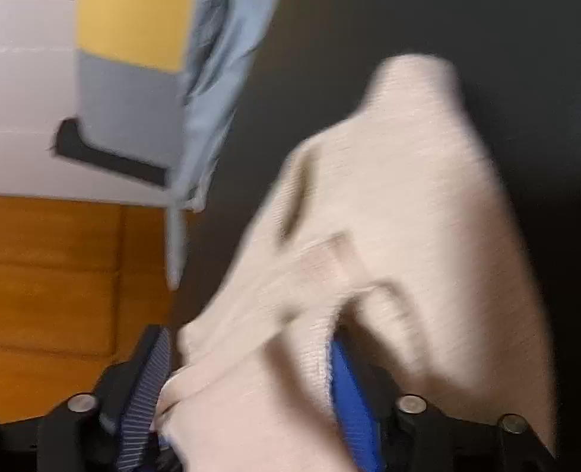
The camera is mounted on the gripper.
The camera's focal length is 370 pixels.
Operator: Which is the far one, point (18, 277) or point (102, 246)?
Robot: point (102, 246)
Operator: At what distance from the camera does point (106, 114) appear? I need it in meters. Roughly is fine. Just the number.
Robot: 1.0
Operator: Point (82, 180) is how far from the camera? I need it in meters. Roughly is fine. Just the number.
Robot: 1.5
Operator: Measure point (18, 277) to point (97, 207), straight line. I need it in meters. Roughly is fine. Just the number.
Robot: 0.5
